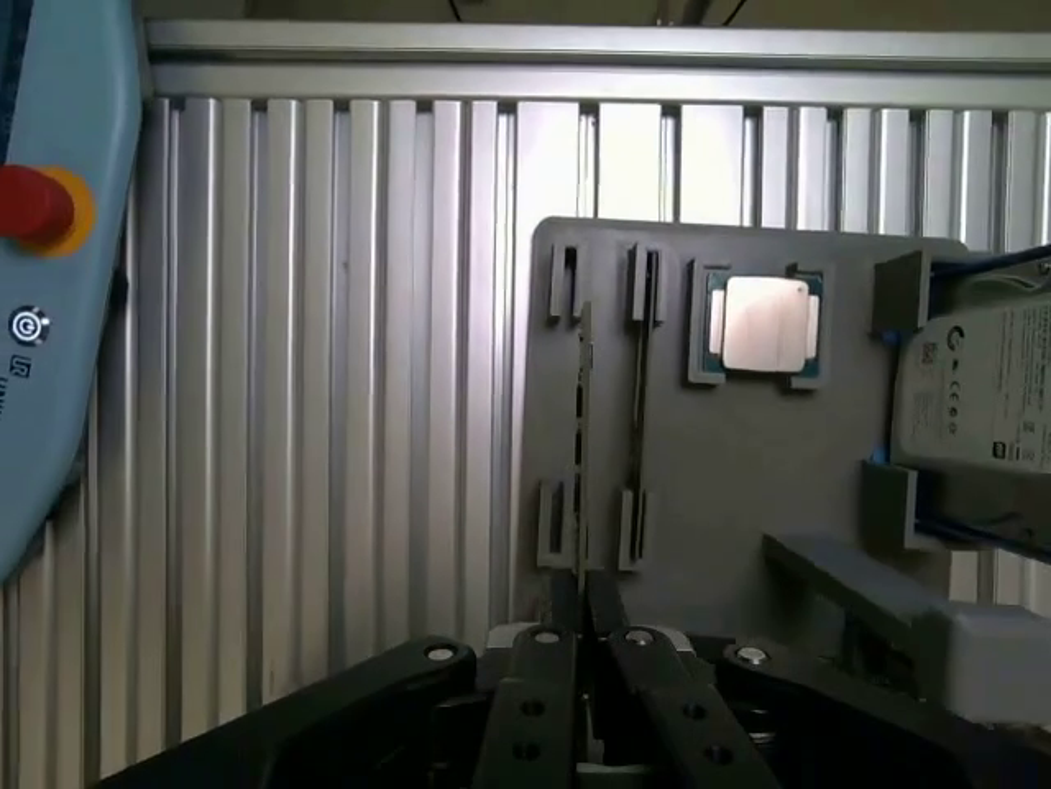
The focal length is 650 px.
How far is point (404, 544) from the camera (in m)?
0.31
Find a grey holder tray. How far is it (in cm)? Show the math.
Pixel: (746, 456)
Edge pixels: (525, 421), (882, 443)
Size in the image = sqrt((882 - 525)**2 + (443 - 421)**2) = 358 px
Physical size ~ 17.0 cm
Distance = focal length * physical size / size in the image = 650 * 17.0 / 358 = 30.9 cm
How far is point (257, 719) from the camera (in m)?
0.08
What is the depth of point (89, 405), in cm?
31.3
